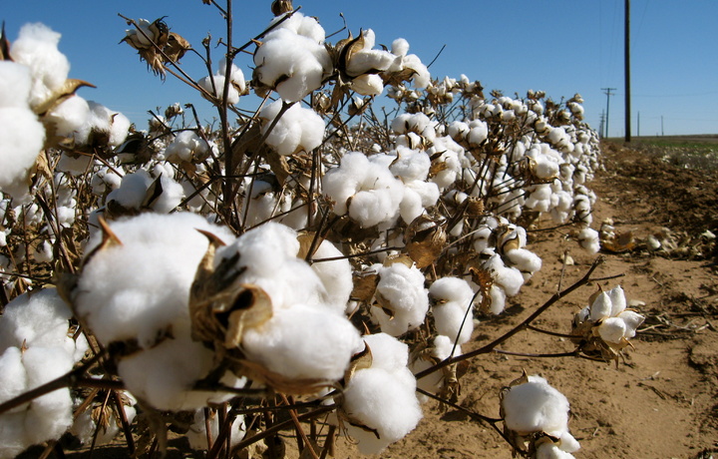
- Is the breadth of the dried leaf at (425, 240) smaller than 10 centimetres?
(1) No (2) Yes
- 2
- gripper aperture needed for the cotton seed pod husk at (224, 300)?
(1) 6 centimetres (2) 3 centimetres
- 2
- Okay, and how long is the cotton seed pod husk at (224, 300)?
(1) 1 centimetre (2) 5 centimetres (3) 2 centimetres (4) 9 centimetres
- 2
